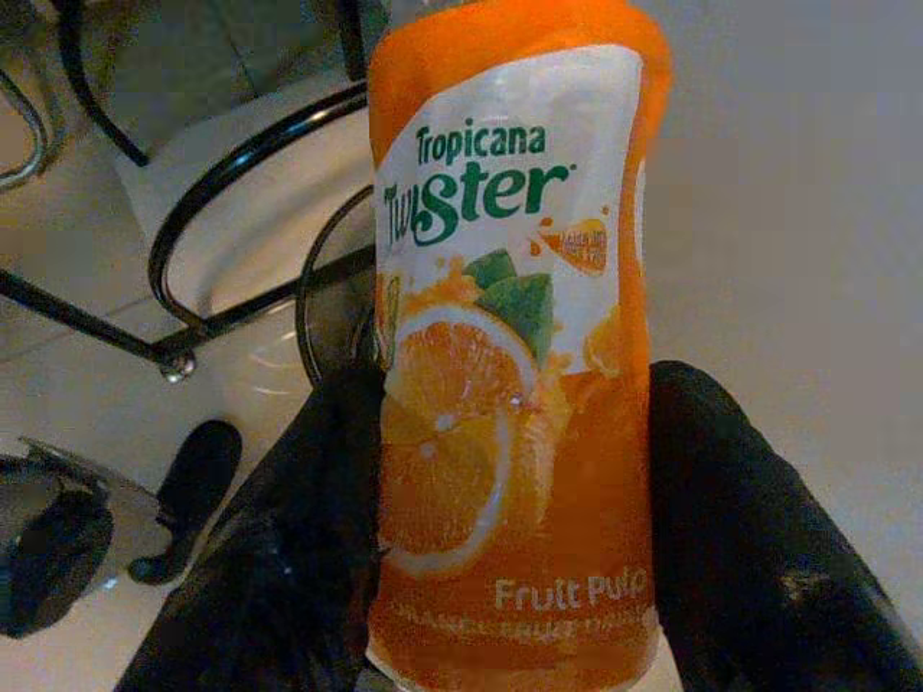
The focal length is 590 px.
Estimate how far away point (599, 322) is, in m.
0.077
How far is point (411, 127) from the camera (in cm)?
8.4
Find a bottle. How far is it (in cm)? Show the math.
Pixel: (517, 108)
Edge pixels: (381, 346), (648, 346)
Apparent size = 648 - 381 = 267 px
True size ~ 3.8 cm
Distance = focal length * true size / apparent size = 590 * 3.8 / 267 = 8.4 cm
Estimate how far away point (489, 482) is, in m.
0.073
